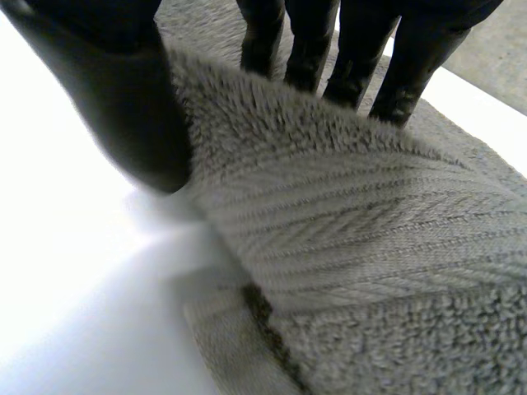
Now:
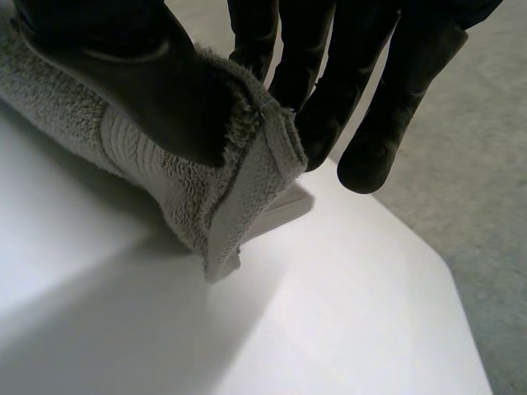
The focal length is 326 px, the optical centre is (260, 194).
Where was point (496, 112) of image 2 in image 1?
out of view
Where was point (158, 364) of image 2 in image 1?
out of view
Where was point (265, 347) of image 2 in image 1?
out of view
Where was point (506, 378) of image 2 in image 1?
out of view
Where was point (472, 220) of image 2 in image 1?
out of view
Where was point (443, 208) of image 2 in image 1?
out of view
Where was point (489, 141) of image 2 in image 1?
out of view
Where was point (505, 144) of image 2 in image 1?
out of view
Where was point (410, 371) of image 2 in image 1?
out of view
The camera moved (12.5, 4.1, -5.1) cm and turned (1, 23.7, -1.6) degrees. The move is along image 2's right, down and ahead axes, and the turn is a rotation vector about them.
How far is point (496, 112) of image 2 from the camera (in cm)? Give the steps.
In image 1: out of view, so can't triangulate
Depth by eye ≈ 60.2 cm
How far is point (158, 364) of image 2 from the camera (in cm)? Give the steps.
In image 1: out of view, so can't triangulate
Depth by eye ≈ 16.7 cm
